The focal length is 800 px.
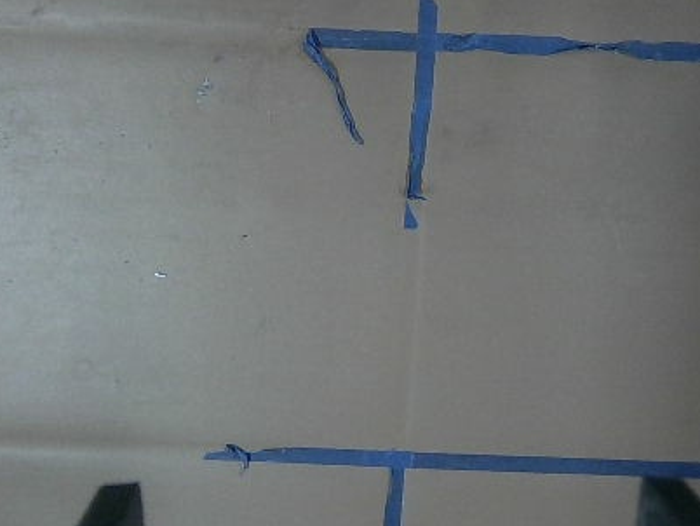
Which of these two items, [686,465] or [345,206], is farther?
[686,465]

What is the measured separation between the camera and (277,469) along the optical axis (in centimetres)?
48.4

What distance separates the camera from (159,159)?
43.6 centimetres

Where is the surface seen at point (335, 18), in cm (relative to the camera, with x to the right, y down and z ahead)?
(-0.8, -13.0, 41.9)

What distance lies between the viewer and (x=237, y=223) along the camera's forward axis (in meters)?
0.446

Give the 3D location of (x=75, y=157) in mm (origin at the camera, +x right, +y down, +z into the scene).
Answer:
(-150, -58, 434)

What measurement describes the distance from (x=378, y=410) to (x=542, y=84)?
20.6 cm

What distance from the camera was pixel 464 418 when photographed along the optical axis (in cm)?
47.9

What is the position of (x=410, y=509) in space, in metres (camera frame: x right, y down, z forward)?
(0.036, 0.146, 0.493)

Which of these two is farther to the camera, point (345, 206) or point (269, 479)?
point (269, 479)

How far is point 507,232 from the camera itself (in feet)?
1.479

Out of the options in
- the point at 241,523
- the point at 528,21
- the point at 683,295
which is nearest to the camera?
the point at 528,21

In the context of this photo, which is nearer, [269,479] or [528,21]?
[528,21]

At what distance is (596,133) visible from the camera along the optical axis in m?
0.438

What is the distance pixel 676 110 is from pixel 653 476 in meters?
0.215

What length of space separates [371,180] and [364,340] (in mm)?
93

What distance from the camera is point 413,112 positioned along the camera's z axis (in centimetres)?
43.3

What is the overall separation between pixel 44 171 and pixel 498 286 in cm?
26.0

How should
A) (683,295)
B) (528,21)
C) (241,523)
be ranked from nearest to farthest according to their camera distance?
(528,21)
(683,295)
(241,523)

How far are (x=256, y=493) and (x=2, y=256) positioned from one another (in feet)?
0.660

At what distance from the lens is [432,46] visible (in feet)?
1.391

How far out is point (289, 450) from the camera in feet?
1.579

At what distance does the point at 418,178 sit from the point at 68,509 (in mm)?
286
